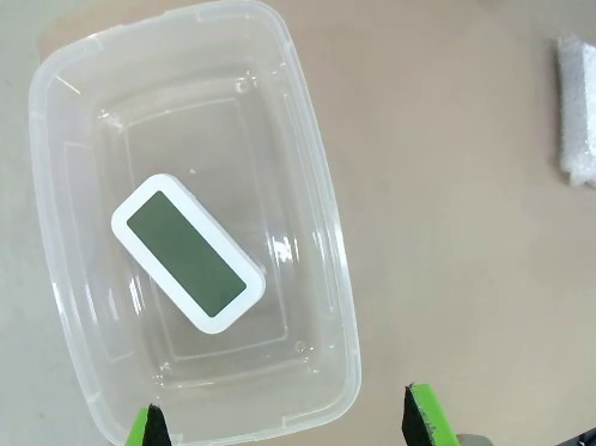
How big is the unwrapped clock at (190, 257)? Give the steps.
Actual span ≈ 13.8 cm
Edge pixels: (132, 193), (243, 315)
Apparent span = √((243 - 132)² + (315 - 193)²) = 165 px
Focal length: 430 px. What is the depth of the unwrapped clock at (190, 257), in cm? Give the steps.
Distance = focal length × actual span / apparent span = 430 × 13.8 / 165 = 36.0 cm
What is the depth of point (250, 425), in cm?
32.3
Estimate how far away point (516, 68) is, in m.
0.373
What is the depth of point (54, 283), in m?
0.304
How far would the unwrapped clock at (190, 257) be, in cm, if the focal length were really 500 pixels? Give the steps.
Distance = focal length × actual span / apparent span = 500 × 13.8 / 165 = 41.8 cm
